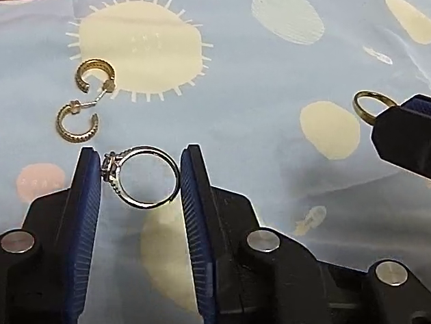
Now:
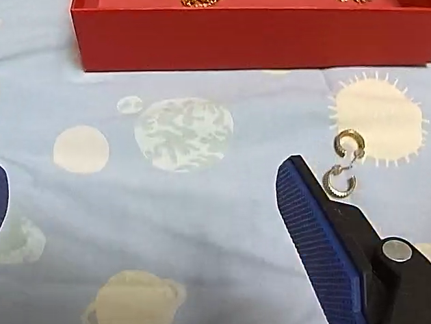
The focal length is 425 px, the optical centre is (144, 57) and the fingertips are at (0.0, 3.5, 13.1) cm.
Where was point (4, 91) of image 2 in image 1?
out of view
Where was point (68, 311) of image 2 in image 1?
out of view
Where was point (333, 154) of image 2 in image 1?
[74, 90]
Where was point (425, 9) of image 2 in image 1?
out of view
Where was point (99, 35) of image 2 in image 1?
out of view
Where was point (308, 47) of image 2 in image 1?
out of view
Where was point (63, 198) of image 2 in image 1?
out of view
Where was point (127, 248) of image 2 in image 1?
out of view
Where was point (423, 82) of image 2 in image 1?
[210, 3]
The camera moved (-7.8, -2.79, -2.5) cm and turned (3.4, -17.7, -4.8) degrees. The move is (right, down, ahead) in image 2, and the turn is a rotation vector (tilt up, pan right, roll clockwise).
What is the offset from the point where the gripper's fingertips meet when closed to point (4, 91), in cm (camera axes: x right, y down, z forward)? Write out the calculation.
Same point in image 1: out of view, so can't triangulate
Depth by eye ~ 24.7 cm
Right of the camera ~ -8.5 cm
Down from the camera ~ 2.0 cm
Offset = (right, down, depth) - fingertips = (-8.5, 2.0, 24.7) - (0.0, 3.5, 13.1) = (-8.5, -1.5, 11.6) cm
Between the fingers? no
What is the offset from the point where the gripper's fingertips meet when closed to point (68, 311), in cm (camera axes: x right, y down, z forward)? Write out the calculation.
Same point in image 1: out of view, so can't triangulate
Depth by eye ~ 16.0 cm
Right of the camera ~ -3.3 cm
Down from the camera ~ 11.1 cm
Offset = (right, down, depth) - fingertips = (-3.3, 11.1, 16.0) - (0.0, 3.5, 13.1) = (-3.3, 7.6, 2.9) cm
Between the fingers? no
